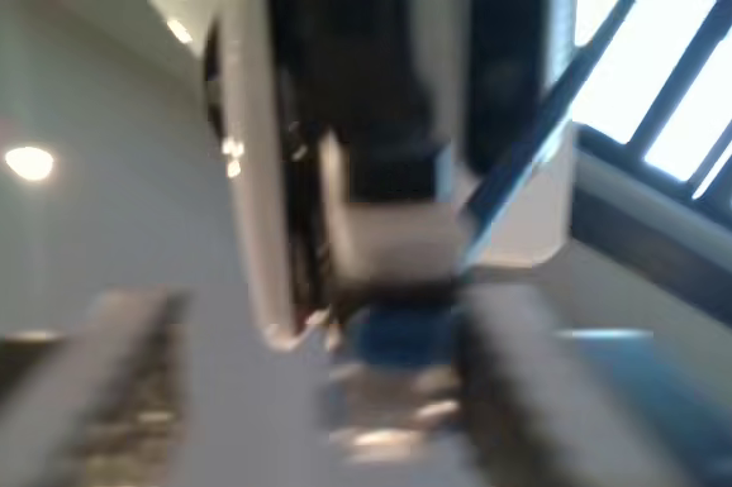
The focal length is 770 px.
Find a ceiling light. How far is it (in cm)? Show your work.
Location: (29, 160)
Edges: (29, 146), (29, 182)
Size in pixels = 182 - 146 = 36 px
True size ≈ 9.2 cm
Distance = focal length × true size / size in pixels = 770 × 9.2 / 36 = 196.8 cm
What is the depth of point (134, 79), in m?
2.097
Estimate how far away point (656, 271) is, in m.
2.101
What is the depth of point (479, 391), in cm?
9.3
